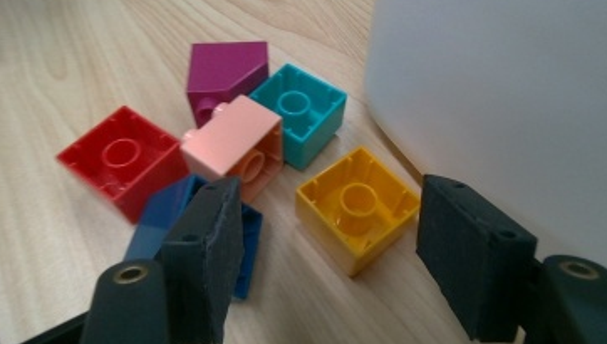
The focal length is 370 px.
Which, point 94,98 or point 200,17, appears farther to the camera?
point 200,17

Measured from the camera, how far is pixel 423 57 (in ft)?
0.370

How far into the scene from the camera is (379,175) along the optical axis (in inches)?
5.17

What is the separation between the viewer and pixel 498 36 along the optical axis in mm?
87

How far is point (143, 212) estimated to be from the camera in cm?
12.8

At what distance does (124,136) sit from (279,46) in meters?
0.097

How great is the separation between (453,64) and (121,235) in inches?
5.04

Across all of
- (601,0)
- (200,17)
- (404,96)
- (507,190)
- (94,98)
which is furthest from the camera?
(200,17)

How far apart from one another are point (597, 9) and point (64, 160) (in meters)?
0.154

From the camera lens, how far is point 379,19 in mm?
124

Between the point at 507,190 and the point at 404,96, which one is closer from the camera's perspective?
the point at 507,190

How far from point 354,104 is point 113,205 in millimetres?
113

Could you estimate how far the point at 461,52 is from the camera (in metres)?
0.099

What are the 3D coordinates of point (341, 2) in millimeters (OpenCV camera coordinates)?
(23, -104, 225)

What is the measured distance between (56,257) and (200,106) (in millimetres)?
76

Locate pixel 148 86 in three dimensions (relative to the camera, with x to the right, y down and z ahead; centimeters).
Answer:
(-7.7, -4.2, 18.0)

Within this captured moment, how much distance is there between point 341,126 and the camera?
169 mm

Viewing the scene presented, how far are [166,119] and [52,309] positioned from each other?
88mm

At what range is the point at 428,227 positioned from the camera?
0.090 metres

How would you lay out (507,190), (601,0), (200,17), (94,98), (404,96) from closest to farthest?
(601,0)
(507,190)
(404,96)
(94,98)
(200,17)

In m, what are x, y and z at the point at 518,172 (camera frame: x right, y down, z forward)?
(0.059, 0.000, 0.100)

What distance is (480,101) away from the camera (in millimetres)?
101
